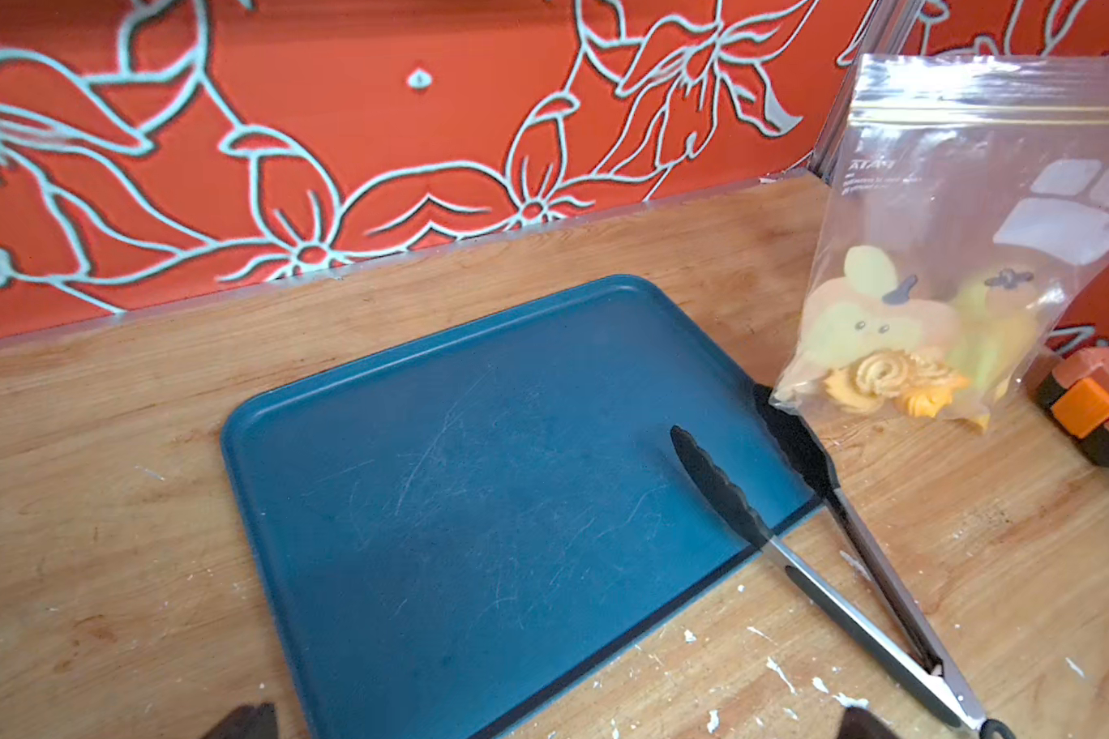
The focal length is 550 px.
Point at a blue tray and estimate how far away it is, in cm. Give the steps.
Position in the image: (478, 520)
Edges: (275, 616), (772, 437)
Size in pixels = sqrt((772 - 275)^2 + (616 - 437)^2) = 528 px
Real size ≈ 36.3 cm
Distance = focal length * real size / size in pixels = 550 * 36.3 / 528 = 37.8 cm
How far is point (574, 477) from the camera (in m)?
0.386
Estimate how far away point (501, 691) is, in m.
0.295
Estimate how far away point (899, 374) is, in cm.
41.8
